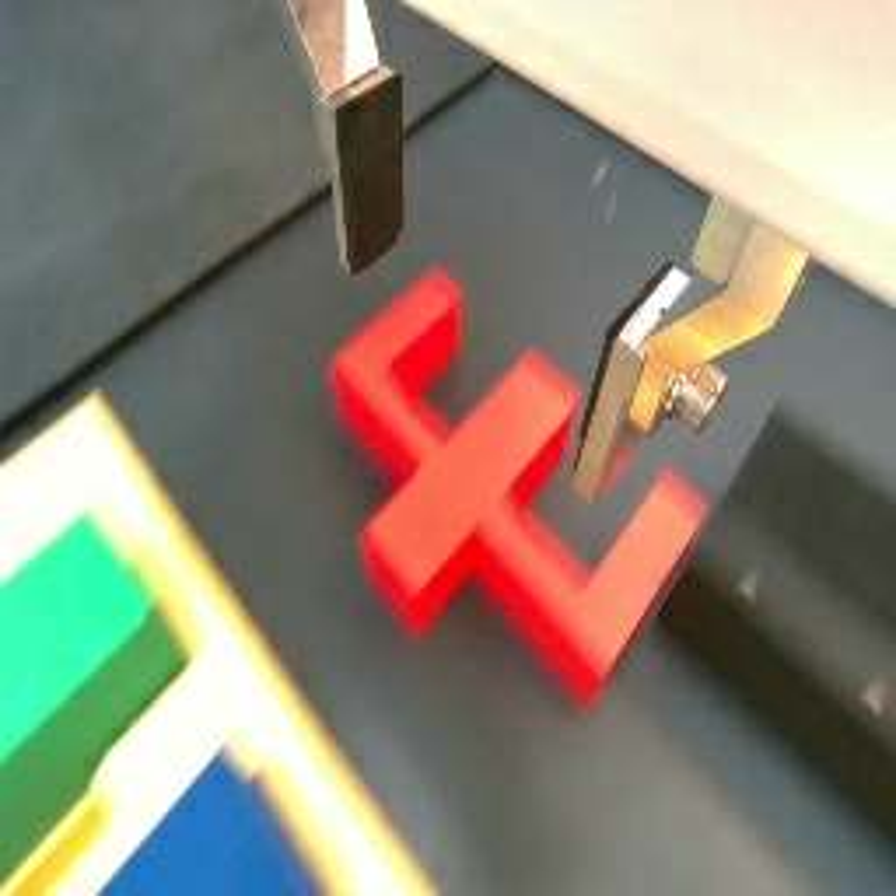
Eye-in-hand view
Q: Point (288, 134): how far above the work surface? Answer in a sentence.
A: It's 3.2 cm up.
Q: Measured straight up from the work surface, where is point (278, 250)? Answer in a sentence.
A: It's 0.0 cm up.
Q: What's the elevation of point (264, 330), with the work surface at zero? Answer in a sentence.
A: It's 0.0 cm up.
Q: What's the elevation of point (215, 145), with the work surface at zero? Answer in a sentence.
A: Its height is 4.2 cm.
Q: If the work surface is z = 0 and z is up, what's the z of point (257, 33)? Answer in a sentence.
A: Its height is 6.7 cm.
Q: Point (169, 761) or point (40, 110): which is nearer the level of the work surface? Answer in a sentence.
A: Point (169, 761) is lower.
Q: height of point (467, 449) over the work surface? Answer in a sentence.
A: It's 3.0 cm up.
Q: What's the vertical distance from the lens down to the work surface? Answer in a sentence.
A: It's 21.7 cm up.
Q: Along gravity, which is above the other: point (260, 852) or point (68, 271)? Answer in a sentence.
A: It's point (260, 852).
